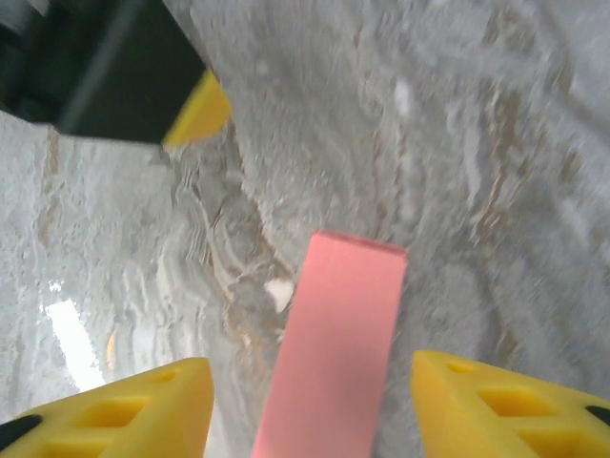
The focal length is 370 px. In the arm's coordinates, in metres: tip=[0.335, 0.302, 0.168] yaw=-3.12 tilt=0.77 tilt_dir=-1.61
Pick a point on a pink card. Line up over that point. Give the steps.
Pink card: at (320, 410)
Going straight down, the gripper lands at: (303, 366)
Error right in the image ≈ 0.007 m
Error up in the image ≈ -0.015 m
Image right, in the arm's axes = (cos(yaw), sin(yaw)) = (cos(-3.12), sin(-3.12)) = (-1.000, -0.022)
Image up, in the arm's axes = (-sin(yaw), cos(yaw)) = (0.022, -1.000)
Move = error right · image right + error up · image up = 0.007 · (-1.000, -0.022) + (-0.015) · (0.022, -1.000) = (-0.007, 0.015) m
Target = tip + move = (0.335, 0.302) + (-0.007, 0.015) = (0.328, 0.317) m
Length of the move = √((-0.007)² + 0.015²) = 0.017 m
Lined up before the move (within 0.02 m)? 0.017 < 0.02, so yes
